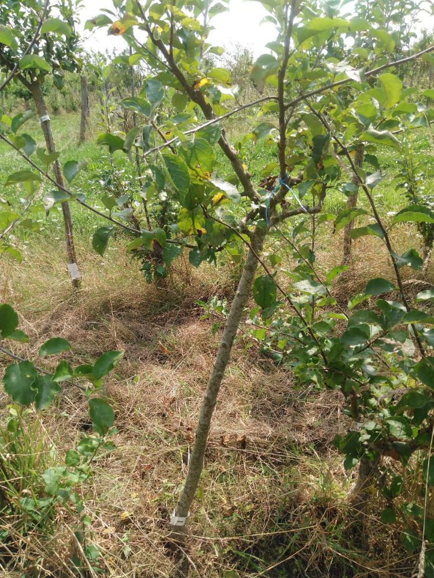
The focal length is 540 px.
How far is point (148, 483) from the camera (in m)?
1.68
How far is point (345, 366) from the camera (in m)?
1.25
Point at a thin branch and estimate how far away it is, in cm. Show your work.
Position in the image: (378, 220)
Edge pixels: (305, 99), (423, 355)
Apparent span = √((423 − 305)² + (355 − 99)²) = 282 px
Physical span ≈ 54.2 cm
Distance = focal length × physical span ÷ apparent span = 540 × 54.2 ÷ 282 = 103.8 cm
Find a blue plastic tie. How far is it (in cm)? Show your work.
Position in the image: (275, 191)
Edge pixels: (265, 222), (289, 186)
Apparent span = √((289 − 265)² + (222 − 186)²) = 43 px
Physical span ≈ 9.5 cm
Distance = focal length × physical span ÷ apparent span = 540 × 9.5 ÷ 43 = 119.3 cm
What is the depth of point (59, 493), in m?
1.38
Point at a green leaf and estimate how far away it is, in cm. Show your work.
Position in the image: (320, 27)
Edge pixels: (297, 34), (347, 20)
Apparent span = √((347 − 297)² + (34 − 20)²) = 52 px
Physical span ≈ 8.8 cm
Distance = focal length × physical span ÷ apparent span = 540 × 8.8 ÷ 52 = 91.4 cm
